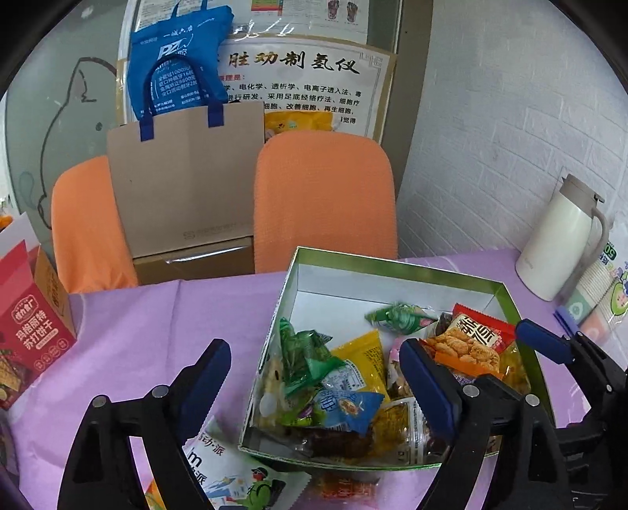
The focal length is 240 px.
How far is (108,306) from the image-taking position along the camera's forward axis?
243 millimetres

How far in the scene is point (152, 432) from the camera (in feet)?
0.154

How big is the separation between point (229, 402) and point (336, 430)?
4.28 inches

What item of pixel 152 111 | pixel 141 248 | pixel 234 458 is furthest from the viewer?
pixel 141 248

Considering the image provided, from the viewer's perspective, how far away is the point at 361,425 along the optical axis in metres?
0.131

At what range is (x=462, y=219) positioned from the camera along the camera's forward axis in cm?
65.5

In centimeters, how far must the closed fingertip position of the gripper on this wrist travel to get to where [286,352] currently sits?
5.4

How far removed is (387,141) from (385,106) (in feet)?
0.491

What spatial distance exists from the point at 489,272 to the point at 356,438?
0.410 metres

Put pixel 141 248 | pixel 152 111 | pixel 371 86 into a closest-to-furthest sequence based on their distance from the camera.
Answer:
pixel 152 111, pixel 141 248, pixel 371 86

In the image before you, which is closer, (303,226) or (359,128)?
(303,226)

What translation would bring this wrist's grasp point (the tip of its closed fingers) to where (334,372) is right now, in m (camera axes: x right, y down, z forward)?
(0.015, 0.040, 0.045)

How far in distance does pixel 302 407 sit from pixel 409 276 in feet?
0.629

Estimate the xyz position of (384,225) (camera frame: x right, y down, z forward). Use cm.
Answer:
(18.3, -13.3, 61.2)

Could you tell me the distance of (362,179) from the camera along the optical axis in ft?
1.812

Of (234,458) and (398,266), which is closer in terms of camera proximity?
(234,458)

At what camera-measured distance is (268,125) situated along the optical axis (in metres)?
0.665

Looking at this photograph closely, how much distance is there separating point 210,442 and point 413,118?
1.066 m

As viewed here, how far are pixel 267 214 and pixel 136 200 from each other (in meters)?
0.366

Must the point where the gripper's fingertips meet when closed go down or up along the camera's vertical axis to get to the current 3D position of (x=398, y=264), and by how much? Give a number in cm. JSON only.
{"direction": "up", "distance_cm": 4.7}

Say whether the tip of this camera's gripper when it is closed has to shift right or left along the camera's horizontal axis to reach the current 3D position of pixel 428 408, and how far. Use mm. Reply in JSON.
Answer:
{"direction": "right", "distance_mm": 43}

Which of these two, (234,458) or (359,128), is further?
(359,128)

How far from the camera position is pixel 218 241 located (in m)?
0.638

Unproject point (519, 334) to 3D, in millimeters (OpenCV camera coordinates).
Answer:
(162, 46, 137)

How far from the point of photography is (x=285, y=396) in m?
0.154

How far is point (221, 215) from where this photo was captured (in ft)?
1.955

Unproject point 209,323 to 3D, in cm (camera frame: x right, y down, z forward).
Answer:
(-12.1, 5.4, 25.5)
